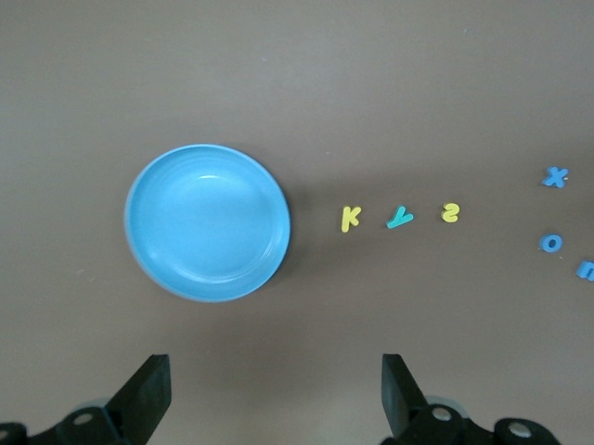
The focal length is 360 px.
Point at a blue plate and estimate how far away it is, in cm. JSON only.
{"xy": [207, 220], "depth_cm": 45.2}
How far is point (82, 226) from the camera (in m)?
0.456
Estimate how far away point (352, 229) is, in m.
0.464
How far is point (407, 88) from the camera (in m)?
0.420
